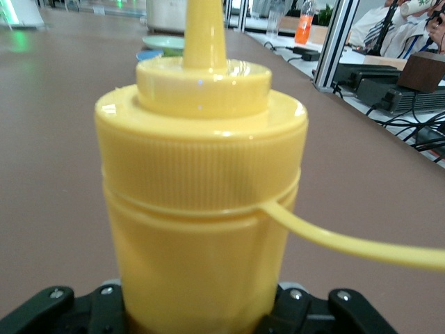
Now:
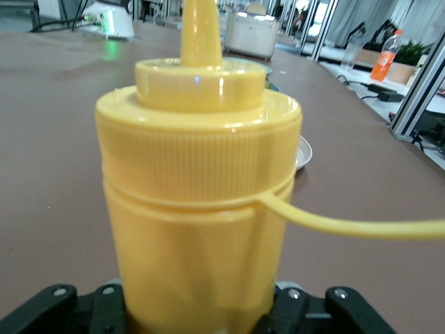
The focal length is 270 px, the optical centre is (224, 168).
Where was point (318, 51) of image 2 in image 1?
[243, 22]
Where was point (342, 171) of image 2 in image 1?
hidden
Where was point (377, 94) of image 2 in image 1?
[301, 56]
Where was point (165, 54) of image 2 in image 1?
[87, 41]
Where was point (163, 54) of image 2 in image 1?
[85, 41]
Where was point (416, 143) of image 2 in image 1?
[336, 93]
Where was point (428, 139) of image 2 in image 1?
[346, 88]
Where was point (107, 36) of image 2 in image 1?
[11, 26]
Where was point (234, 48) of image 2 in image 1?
[159, 27]
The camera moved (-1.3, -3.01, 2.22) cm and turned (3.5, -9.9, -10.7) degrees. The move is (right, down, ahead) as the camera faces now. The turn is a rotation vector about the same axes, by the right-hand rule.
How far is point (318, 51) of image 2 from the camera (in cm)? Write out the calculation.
Same point in image 1: (243, 22)
Lens distortion: small
With the camera's turn undone = (243, 22) rotated by (-3.5, 9.9, 10.7) degrees = (315, 48)
Shift in x = 315 - 318 = -3 px, too small to triangulate
Depth by eye ≈ 173.0 cm
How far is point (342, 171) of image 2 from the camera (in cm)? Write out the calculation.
Same point in image 1: hidden, so can't triangulate
Depth by eye ≈ 45.7 cm
